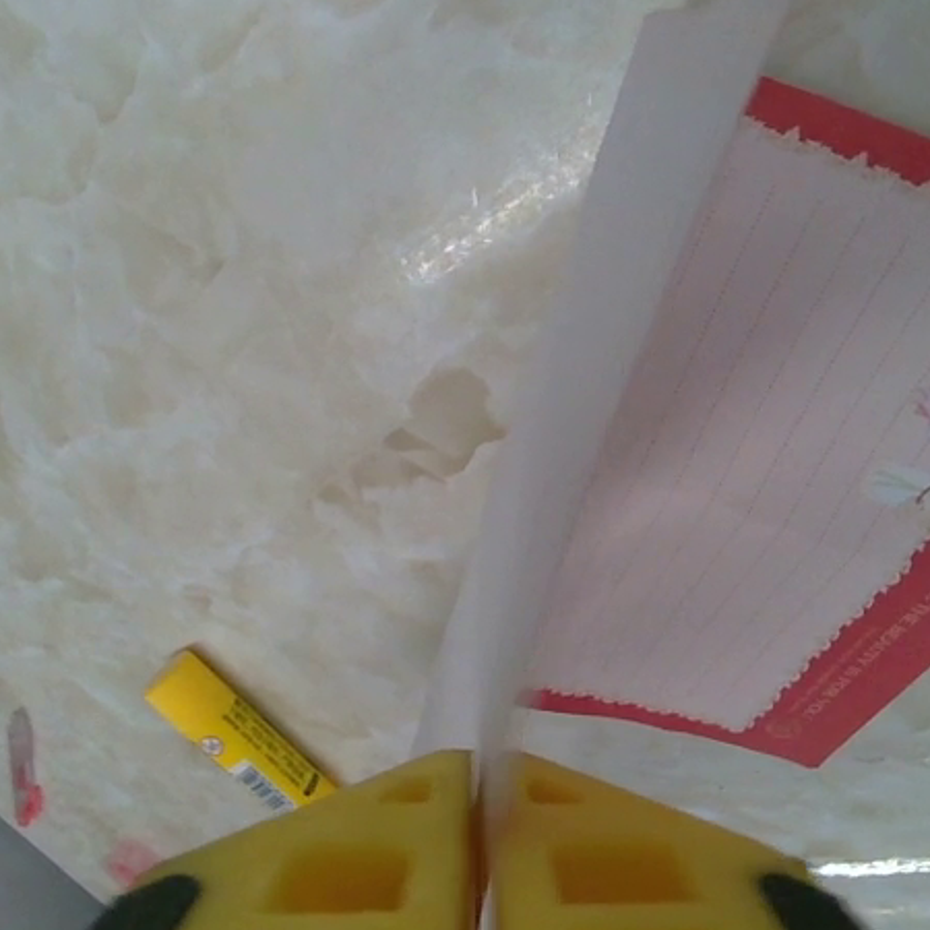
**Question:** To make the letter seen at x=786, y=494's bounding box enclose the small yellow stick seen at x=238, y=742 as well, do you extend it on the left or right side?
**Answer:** Left

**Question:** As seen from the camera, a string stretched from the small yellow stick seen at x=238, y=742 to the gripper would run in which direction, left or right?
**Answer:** Right

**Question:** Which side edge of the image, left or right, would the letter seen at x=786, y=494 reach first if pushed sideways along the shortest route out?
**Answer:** Right

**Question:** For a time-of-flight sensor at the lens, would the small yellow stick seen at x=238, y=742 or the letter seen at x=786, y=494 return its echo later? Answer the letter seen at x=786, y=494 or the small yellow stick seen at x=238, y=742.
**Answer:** The small yellow stick

